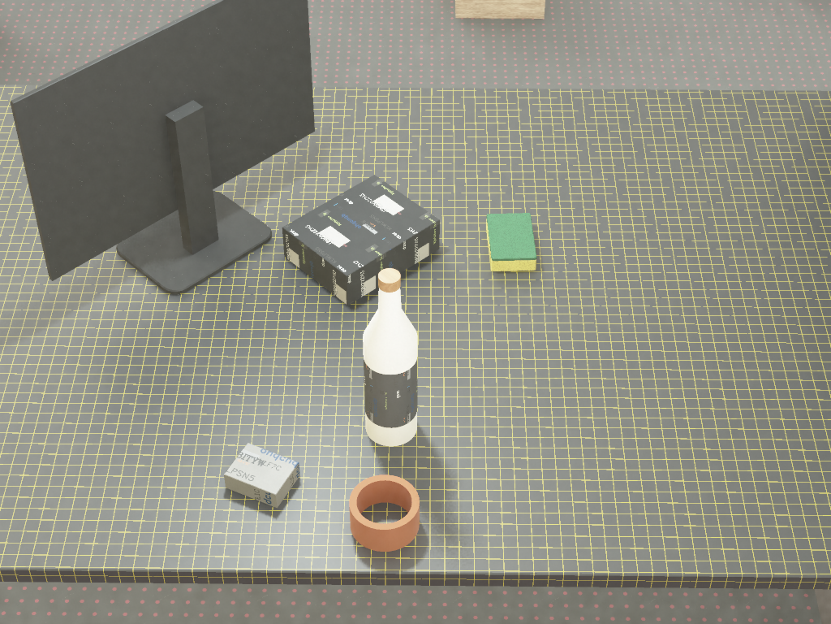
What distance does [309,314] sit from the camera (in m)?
2.421

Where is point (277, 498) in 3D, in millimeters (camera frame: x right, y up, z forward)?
(-192, -260, 2128)

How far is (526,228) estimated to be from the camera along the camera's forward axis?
252.6 centimetres

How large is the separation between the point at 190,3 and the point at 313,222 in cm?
231.6

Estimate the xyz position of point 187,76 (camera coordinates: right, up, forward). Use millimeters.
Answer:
(-348, 358, 2328)

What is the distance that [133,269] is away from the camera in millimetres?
2496

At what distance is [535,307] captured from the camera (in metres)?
2.433

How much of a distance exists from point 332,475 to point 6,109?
1082mm

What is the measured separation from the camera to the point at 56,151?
2213 millimetres

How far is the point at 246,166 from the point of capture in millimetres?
2532

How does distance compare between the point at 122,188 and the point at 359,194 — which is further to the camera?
the point at 359,194

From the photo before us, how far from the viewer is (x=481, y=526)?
2.115 m

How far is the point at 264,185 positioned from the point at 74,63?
75.85 inches

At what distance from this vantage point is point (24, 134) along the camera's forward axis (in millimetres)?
2154

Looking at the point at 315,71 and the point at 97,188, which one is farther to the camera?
the point at 315,71

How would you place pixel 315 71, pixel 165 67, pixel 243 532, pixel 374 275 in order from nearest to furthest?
pixel 243 532 < pixel 165 67 < pixel 374 275 < pixel 315 71

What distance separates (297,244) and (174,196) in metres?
0.211
